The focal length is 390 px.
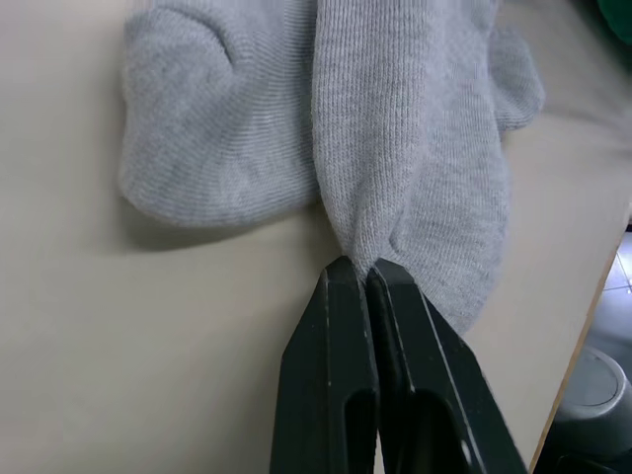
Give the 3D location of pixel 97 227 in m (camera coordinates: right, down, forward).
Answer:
(-0.044, -0.002, 0.078)

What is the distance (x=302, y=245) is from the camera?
102 mm

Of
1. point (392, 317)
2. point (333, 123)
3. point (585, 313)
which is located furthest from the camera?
point (585, 313)

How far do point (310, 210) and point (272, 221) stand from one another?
12 millimetres

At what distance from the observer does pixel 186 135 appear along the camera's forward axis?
0.07m

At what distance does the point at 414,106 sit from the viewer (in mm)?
95

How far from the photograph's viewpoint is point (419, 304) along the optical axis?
2.81 inches

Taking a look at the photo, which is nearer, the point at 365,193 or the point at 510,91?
the point at 365,193

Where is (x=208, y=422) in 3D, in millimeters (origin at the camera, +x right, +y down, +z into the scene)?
(-22, 39, 80)

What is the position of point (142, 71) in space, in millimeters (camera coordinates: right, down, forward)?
(-30, -29, 68)

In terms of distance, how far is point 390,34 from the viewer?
3.77 inches

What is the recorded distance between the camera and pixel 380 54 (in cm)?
9.5

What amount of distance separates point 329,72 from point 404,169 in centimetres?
3.0

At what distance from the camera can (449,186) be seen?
0.11 m

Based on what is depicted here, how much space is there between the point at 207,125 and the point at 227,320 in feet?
0.14

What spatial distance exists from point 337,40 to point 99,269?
0.07m

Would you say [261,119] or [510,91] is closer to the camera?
[261,119]

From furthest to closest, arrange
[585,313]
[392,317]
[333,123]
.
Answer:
[585,313]
[333,123]
[392,317]

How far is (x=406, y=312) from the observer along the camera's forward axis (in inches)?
2.73

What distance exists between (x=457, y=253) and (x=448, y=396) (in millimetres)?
57

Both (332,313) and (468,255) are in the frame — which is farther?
(468,255)

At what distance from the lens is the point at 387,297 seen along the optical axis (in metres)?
0.07
